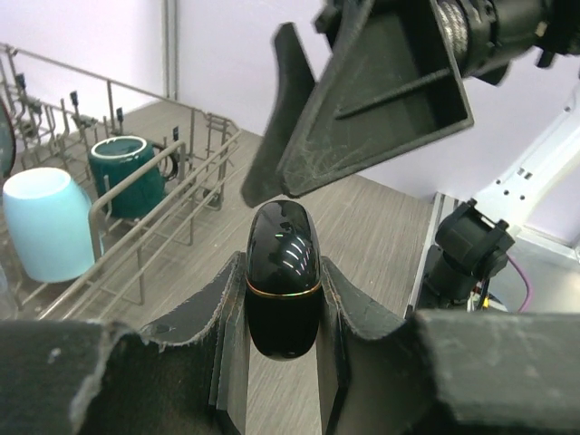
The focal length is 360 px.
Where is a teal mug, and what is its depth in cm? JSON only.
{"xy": [115, 158], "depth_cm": 43.6}
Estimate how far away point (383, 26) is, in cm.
14.3
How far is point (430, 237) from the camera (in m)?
0.650
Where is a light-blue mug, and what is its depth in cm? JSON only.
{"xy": [47, 207], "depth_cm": 33.8}
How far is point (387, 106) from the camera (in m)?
0.144
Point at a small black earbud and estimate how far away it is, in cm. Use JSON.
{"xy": [283, 275], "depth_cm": 10.2}
